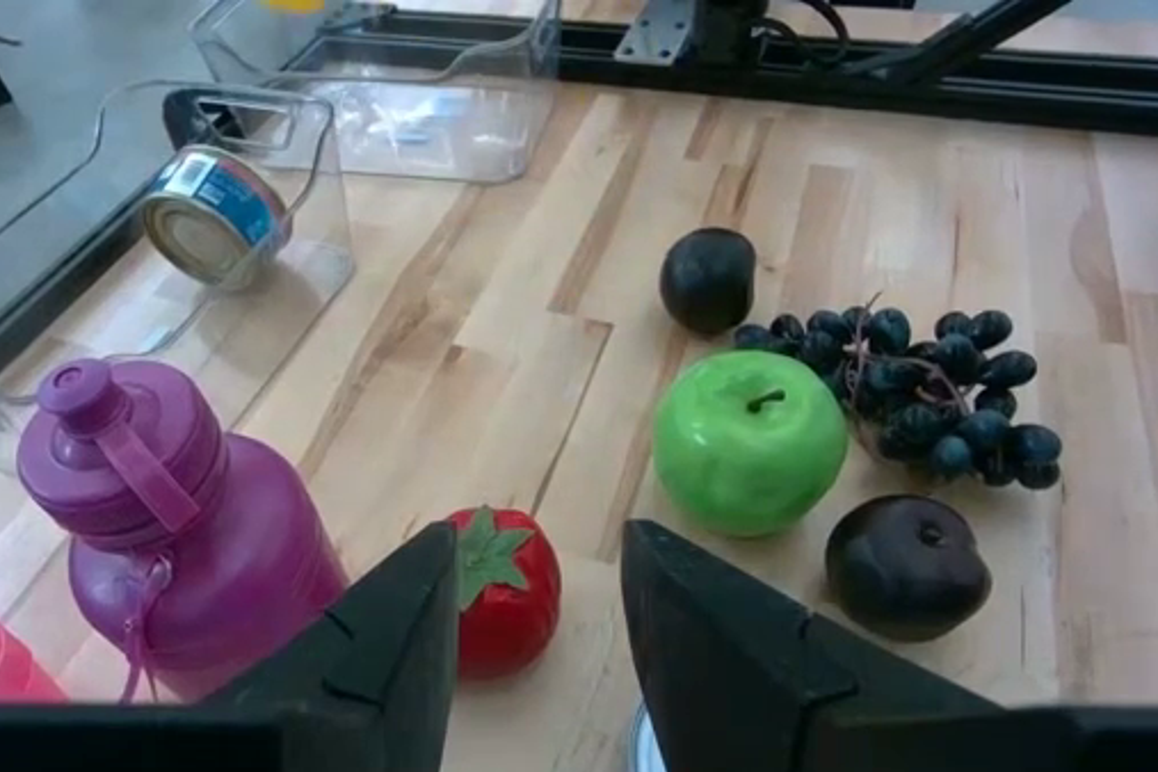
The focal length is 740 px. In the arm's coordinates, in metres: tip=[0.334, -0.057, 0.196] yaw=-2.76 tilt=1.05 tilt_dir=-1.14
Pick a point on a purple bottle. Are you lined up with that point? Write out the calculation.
Purple bottle: at (204, 560)
Spot straight below the gripper: below the picture
Error right in the picture ≈ -0.089 m
Error up in the picture ≈ 0.040 m
Picture right, in the arm's axes = (cos(yaw), sin(yaw)) = (cos(-2.76), sin(-2.76)) = (-0.928, -0.372)
Picture up, in the arm's axes = (-sin(yaw), cos(yaw)) = (0.372, -0.928)
Move = error right * picture right + error up * picture up = -0.089 * (-0.928, -0.372) + 0.040 * (0.372, -0.928) = (0.097, -0.004) m
Goal = tip + move = (0.334, -0.057) + (0.097, -0.004) = (0.431, -0.061) m
Distance to move = sqrt(0.097^2 + (-0.004)^2) = 0.097 m
Lined up (within 0.02 m)? 0.097 >= 0.02, so no
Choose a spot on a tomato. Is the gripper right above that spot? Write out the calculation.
Tomato: at (508, 560)
Spot straight below the gripper: below the picture
Error right in the picture ≈ -0.012 m
Error up in the picture ≈ 0.083 m
Picture right, in the arm's axes = (cos(yaw), sin(yaw)) = (cos(-2.76), sin(-2.76)) = (-0.928, -0.372)
Picture up, in the arm's axes = (-sin(yaw), cos(yaw)) = (0.372, -0.928)
Move = error right * picture right + error up * picture up = -0.012 * (-0.928, -0.372) + 0.083 * (0.372, -0.928) = (0.042, -0.073) m
Goal = tip + move = (0.334, -0.057) + (0.042, -0.073) = (0.376, -0.130) m
Distance to move = sqrt(0.042^2 + (-0.073)^2) = 0.084 m
Lined up (within 0.02 m)? 0.084 >= 0.02, so no
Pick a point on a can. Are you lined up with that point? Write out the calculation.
Can: at (213, 208)
Spot straight below the gripper: below the picture
Error right in the picture ≈ -0.179 m
Error up in the picture ≈ 0.316 m
Picture right, in the arm's axes = (cos(yaw), sin(yaw)) = (cos(-2.76), sin(-2.76)) = (-0.928, -0.372)
Picture up, in the arm's axes = (-sin(yaw), cos(yaw)) = (0.372, -0.928)
Move = error right * picture right + error up * picture up = -0.179 * (-0.928, -0.372) + 0.316 * (0.372, -0.928) = (0.284, -0.227) m
Goal = tip + move = (0.334, -0.057) + (0.284, -0.227) = (0.618, -0.284) m
Distance to move = sqrt(0.284^2 + (-0.227)^2) = 0.364 m
Lined up (within 0.02 m)? 0.364 >= 0.02, so no
